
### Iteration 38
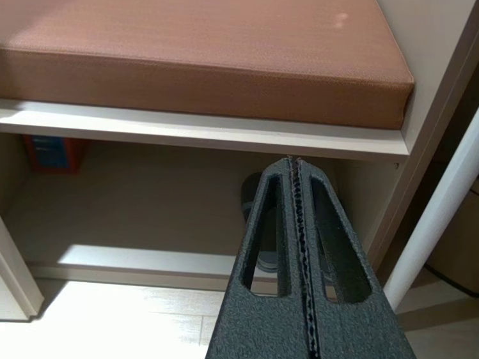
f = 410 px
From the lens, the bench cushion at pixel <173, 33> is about 64 centimeters away.

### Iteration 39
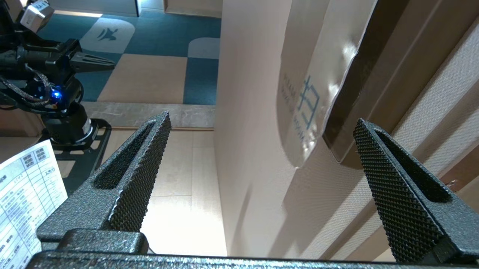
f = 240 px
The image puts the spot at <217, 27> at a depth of 256 centimeters.

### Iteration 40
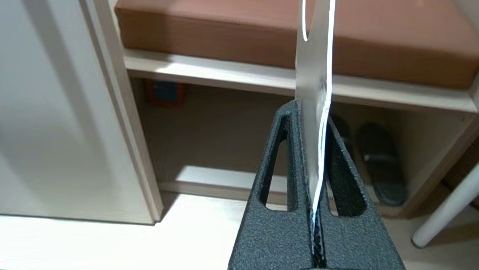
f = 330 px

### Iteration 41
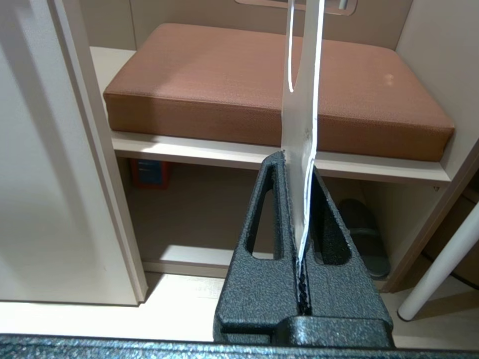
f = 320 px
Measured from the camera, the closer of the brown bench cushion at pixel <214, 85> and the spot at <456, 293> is the brown bench cushion at pixel <214, 85>.
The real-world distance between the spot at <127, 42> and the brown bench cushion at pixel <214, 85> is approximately 50 centimeters.
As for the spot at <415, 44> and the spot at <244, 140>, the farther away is the spot at <415, 44>.
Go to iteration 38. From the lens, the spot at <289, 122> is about 65 centimeters away.
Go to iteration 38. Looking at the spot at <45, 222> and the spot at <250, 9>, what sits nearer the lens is the spot at <250, 9>.
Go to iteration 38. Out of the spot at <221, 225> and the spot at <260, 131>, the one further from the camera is the spot at <221, 225>.
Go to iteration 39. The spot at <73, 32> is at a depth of 219 centimeters.
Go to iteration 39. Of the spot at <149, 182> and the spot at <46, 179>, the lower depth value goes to the spot at <149, 182>.
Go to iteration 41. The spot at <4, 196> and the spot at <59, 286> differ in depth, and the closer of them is the spot at <4, 196>.
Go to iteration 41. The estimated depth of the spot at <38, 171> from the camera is 55 centimeters.
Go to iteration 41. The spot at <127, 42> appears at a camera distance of 99 centimeters.
